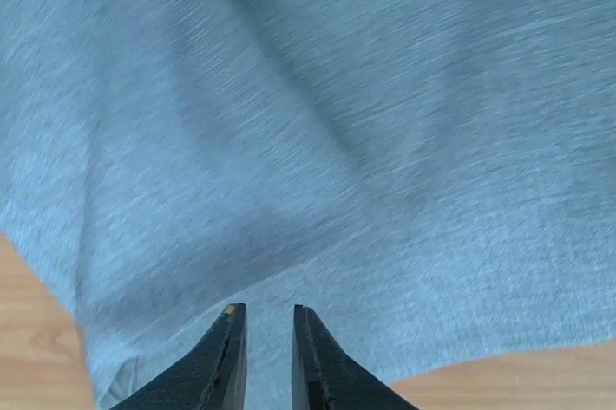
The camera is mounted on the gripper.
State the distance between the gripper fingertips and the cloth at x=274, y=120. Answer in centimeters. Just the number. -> 8.2
